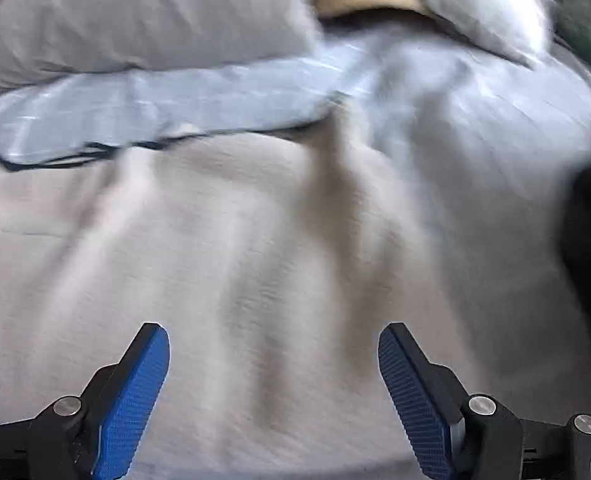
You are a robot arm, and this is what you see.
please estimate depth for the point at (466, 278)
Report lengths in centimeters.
Around 26.6 centimeters.
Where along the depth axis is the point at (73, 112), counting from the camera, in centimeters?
Around 50.9 centimeters.
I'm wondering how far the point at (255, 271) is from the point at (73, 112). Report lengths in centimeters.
Around 45.6 centimeters.
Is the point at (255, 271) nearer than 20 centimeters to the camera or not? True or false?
False.
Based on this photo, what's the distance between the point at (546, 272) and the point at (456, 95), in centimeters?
Around 26.1 centimeters.
